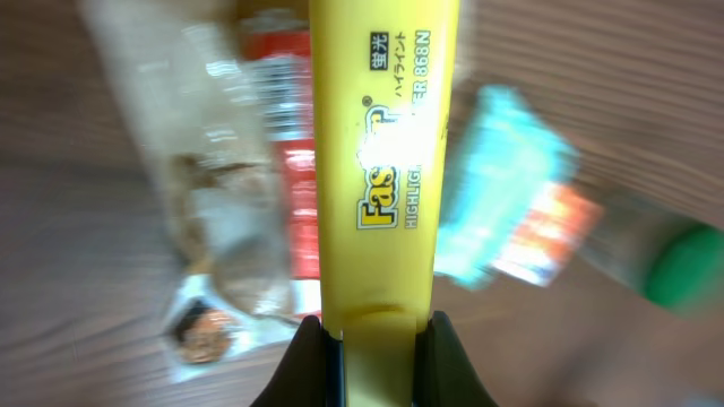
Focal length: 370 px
dist pixel [454, 304] to pixel [454, 344]?
[A] 147 millimeters [B] 243 millimeters [C] 89 millimeters [D] 402 millimeters
[B]
Farther one, pixel [648, 25] or pixel [304, 128]?
[A] pixel [304, 128] [B] pixel [648, 25]
[B]
what depth is pixel [454, 344] at
[A] 72 millimeters [B] 348 millimeters [C] 159 millimeters [D] 762 millimeters
[A]
Give me the depth of pixel [688, 225].
[A] 425 millimeters [B] 1222 millimeters [C] 721 millimeters [D] 250 millimeters
[D]
Pixel [454, 304] further away than pixel [370, 260]?
[A] Yes [B] No
[A]
Pixel [482, 118] is how far from the camera?
[A] 103 millimeters [B] 220 millimeters [C] 469 millimeters [D] 1001 millimeters
[B]
